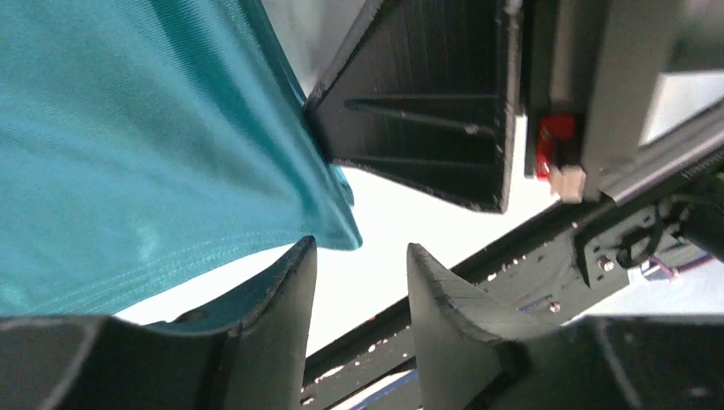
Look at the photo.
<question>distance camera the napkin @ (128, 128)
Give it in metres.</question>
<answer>0.139 m</answer>
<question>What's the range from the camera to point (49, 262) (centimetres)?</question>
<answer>16.1 cm</answer>
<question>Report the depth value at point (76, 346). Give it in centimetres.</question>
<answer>3.3 cm</answer>
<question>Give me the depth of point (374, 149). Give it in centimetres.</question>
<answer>11.6 cm</answer>
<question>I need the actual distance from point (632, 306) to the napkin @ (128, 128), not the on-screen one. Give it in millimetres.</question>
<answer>430 mm</answer>
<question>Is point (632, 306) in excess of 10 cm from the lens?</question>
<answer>Yes</answer>
